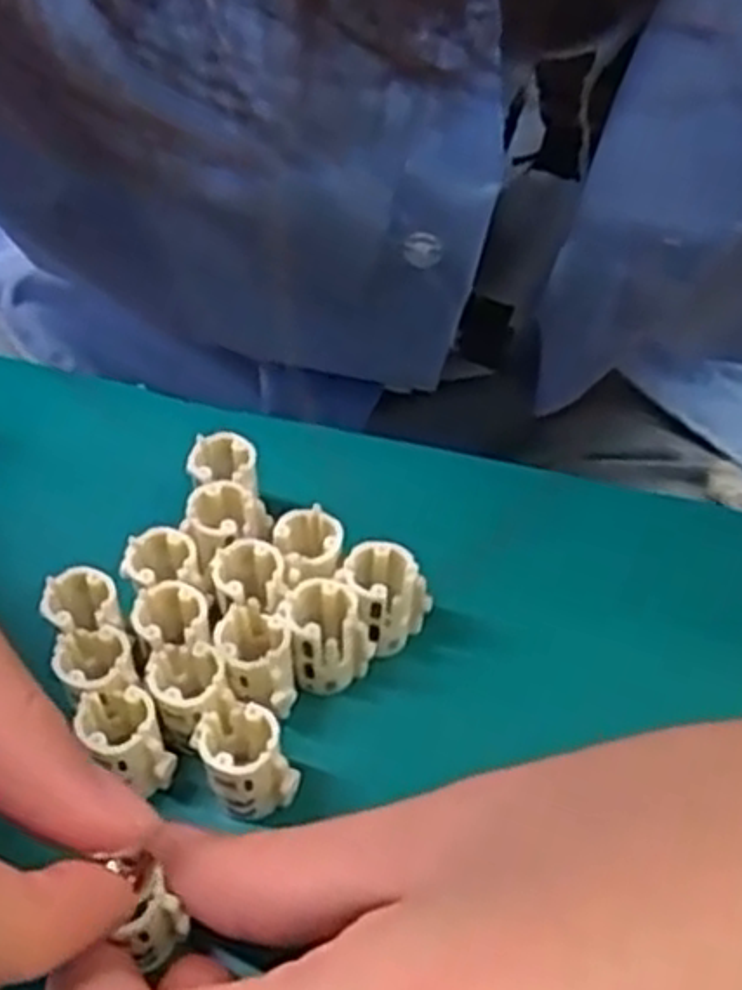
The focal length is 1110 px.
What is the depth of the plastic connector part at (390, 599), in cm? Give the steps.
Edge pixels: (355, 545), (403, 649)
Actual size ≈ 2.3 cm
Size in the image = sqrt((403 - 355)^2 + (649 - 545)^2) = 115 px
Distance from the camera = focal length * actual size / size in the image = 1110 * 2.3 / 115 = 22.2 cm
